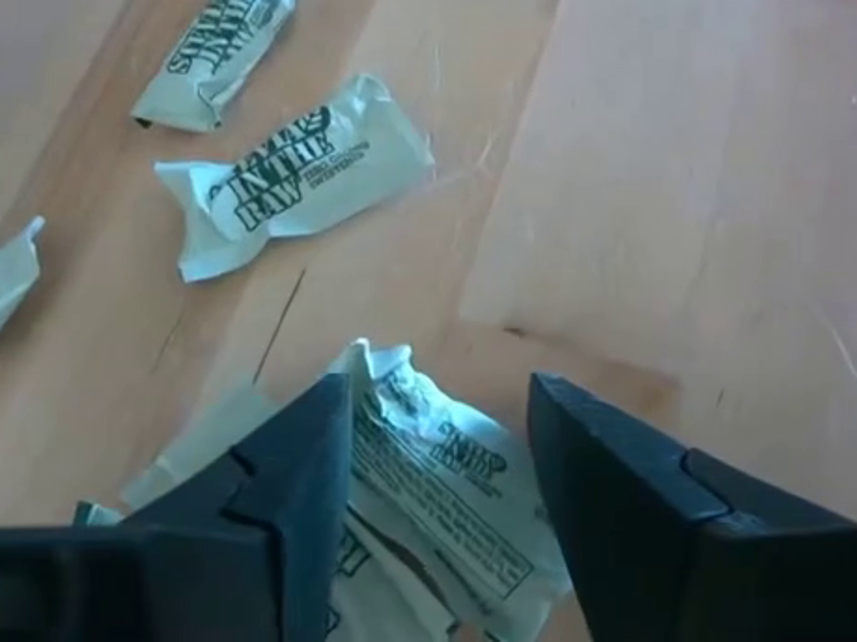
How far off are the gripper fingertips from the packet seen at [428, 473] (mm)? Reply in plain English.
Straight-line range from the fingertips to the packet seen at [428, 473]: 13 mm.
